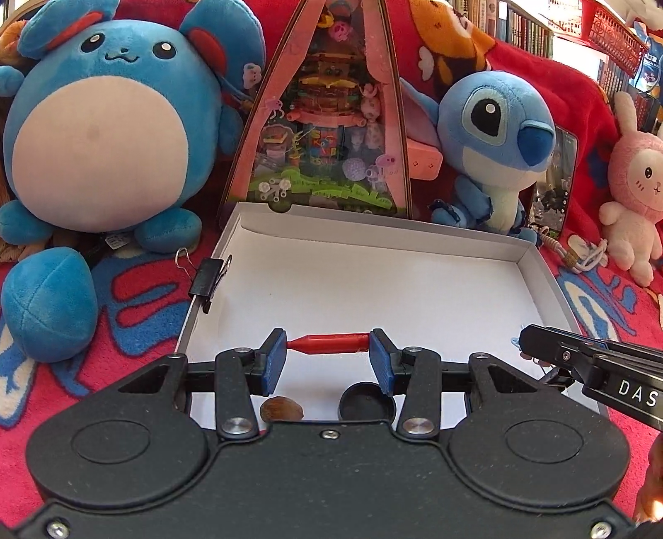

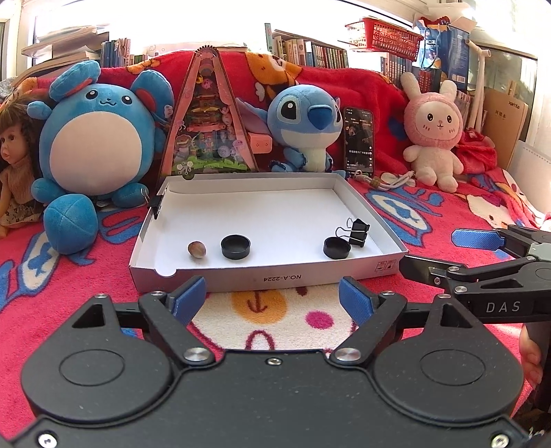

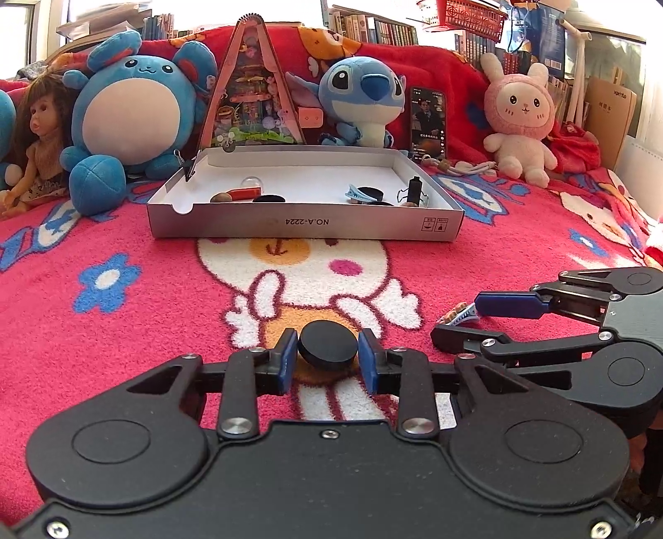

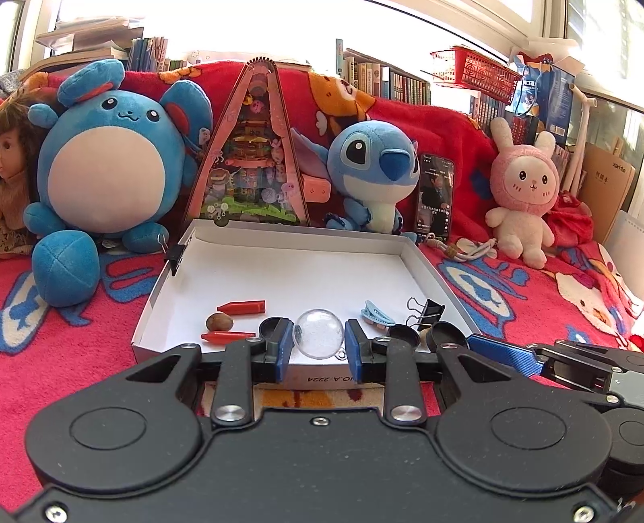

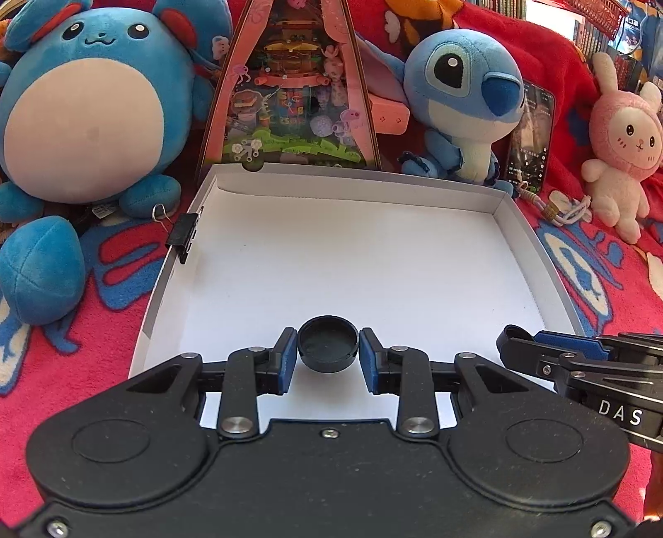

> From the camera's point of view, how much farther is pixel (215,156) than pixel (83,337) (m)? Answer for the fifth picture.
0.095
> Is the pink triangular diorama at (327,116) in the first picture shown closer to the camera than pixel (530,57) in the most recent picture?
Yep.
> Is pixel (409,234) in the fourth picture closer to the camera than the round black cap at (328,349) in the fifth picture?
Nope.
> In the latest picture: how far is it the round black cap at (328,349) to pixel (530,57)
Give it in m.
0.459
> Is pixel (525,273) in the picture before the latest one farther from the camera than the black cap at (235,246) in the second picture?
Yep.
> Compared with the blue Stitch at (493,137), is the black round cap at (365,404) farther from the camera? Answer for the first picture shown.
Nope.
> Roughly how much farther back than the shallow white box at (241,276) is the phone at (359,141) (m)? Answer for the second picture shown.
0.307
